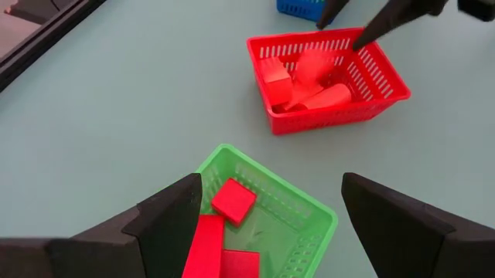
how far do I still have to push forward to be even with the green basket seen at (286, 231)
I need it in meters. Approximately 0.098 m.
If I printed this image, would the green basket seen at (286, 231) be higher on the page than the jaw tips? No.
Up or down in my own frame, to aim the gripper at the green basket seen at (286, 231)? For pointing at the green basket seen at (286, 231), the required vertical shift in the tool frame is down.
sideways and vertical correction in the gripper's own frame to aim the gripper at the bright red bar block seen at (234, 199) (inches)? Go 0.9 in to the left and 2.6 in down.
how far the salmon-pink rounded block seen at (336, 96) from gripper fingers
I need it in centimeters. Approximately 20.7 cm.
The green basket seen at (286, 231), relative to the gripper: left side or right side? I'd say right.
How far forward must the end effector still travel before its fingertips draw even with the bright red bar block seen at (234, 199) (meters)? It's 0.091 m.
